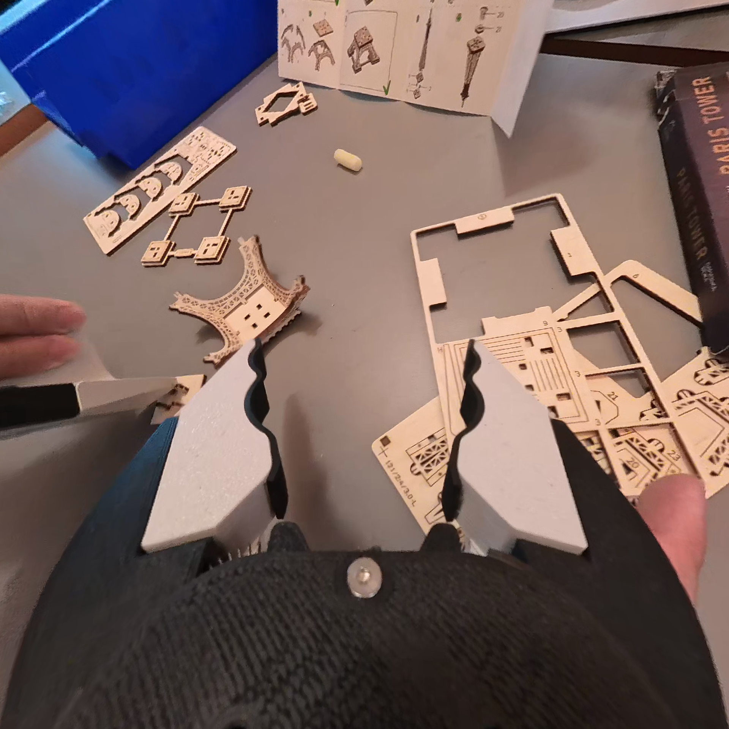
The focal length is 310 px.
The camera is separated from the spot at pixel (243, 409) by 3 inches.
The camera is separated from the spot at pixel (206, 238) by 10 inches.
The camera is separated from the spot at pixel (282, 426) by 7 inches.
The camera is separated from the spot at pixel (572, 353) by 6 inches.
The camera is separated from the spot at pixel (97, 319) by 10 inches.
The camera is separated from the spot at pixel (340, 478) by 6 inches.
